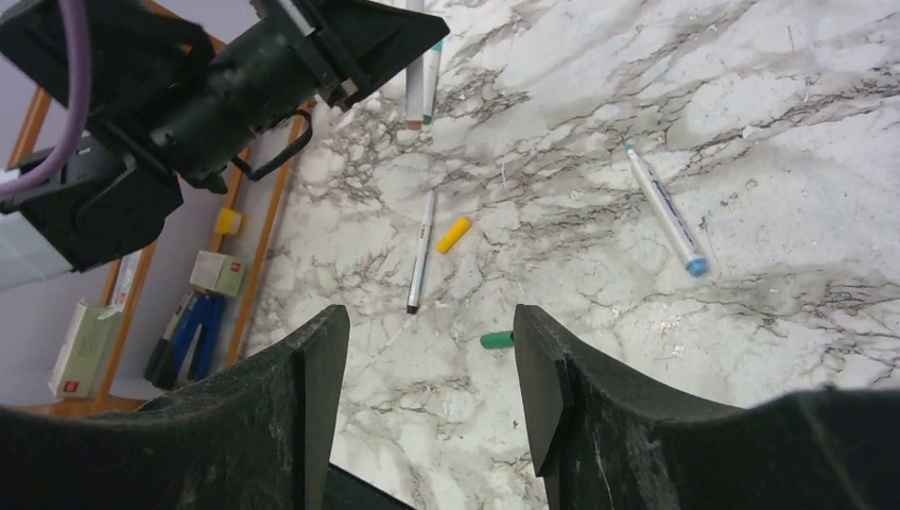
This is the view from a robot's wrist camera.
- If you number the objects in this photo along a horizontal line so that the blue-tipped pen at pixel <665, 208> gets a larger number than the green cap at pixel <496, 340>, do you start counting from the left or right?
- left
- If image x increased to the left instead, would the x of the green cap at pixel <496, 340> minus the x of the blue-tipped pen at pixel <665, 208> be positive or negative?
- positive
